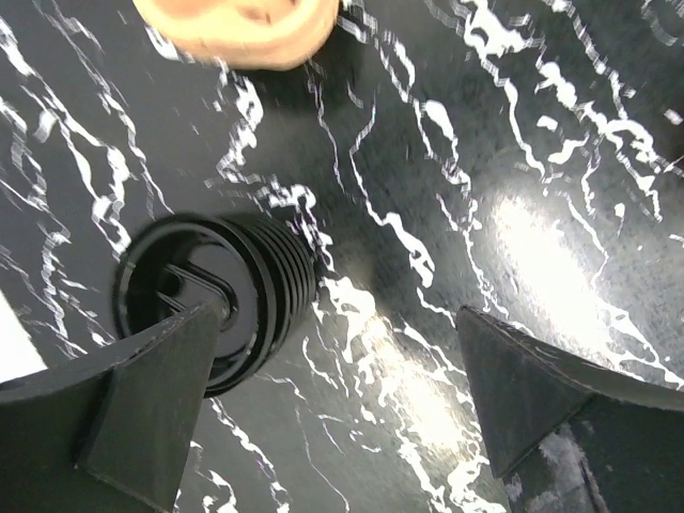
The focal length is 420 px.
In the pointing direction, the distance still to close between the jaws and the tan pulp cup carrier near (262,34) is 13.4 centimeters.
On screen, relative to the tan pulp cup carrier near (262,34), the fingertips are lower.
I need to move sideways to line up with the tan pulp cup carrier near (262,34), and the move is 3.9 centimeters to the left.
